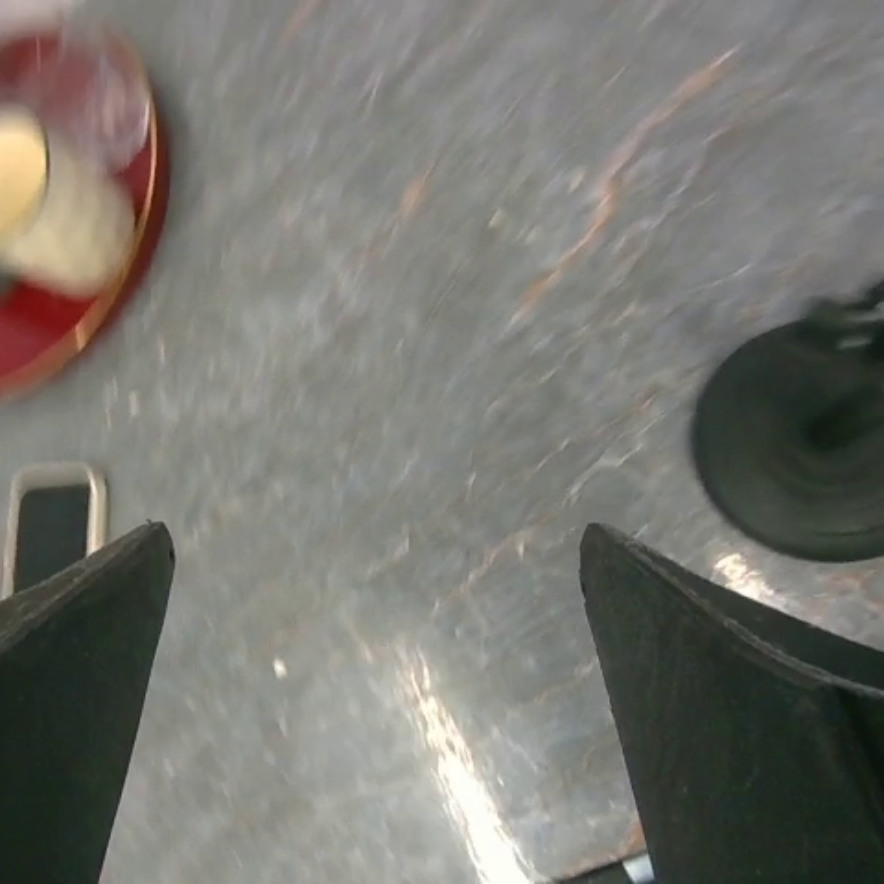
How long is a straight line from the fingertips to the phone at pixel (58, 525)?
roughly 39.8 centimeters
